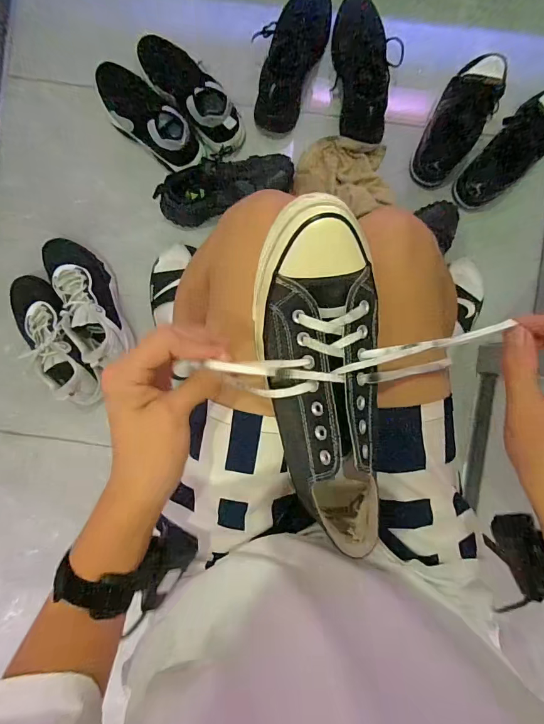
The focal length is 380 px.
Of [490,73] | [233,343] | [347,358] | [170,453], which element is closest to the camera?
[170,453]

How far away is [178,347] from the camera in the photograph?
282 millimetres

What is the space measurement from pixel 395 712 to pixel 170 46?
3.525 feet

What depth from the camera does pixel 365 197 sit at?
80.2 centimetres

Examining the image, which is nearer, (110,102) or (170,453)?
(170,453)

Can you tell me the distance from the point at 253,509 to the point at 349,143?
0.785m

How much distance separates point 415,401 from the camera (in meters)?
0.374

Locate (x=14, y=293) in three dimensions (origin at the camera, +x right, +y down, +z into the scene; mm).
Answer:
(-561, -149, 832)

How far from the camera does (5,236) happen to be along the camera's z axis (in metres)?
0.823

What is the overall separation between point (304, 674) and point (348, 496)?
5.89 inches

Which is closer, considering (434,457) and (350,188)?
(434,457)

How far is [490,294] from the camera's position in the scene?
896 millimetres

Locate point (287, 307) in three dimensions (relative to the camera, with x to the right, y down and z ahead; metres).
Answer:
(0.012, -0.043, 0.305)

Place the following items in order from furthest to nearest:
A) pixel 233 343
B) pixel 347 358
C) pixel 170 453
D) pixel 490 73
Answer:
pixel 490 73
pixel 233 343
pixel 347 358
pixel 170 453

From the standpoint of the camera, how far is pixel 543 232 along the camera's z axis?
0.849 meters

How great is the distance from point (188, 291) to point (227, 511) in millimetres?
251

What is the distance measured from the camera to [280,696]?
0.253 meters

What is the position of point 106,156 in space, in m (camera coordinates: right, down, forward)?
(-0.367, -0.456, 0.842)

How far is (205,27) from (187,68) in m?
0.163

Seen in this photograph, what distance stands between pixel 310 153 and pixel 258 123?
13.5cm

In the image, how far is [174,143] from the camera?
0.782 m

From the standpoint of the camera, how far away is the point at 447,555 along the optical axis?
40.6cm

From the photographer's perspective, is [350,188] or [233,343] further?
[350,188]
